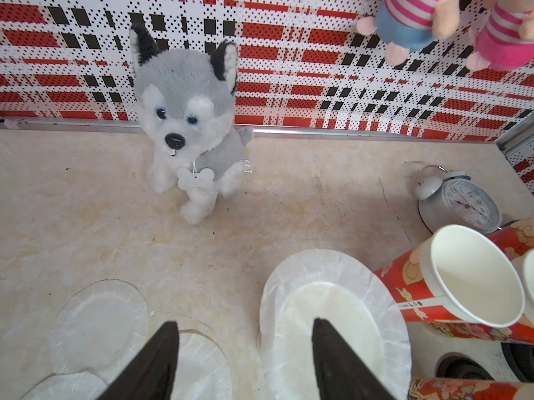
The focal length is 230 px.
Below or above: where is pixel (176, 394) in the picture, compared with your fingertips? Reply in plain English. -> In the picture, pixel (176, 394) is below the fingertips.
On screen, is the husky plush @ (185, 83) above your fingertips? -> Yes.
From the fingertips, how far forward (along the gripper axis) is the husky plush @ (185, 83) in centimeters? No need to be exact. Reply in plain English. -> 20 centimetres from the fingertips.
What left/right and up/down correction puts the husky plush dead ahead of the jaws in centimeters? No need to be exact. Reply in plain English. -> Jog 6 centimetres to the left and 8 centimetres up.
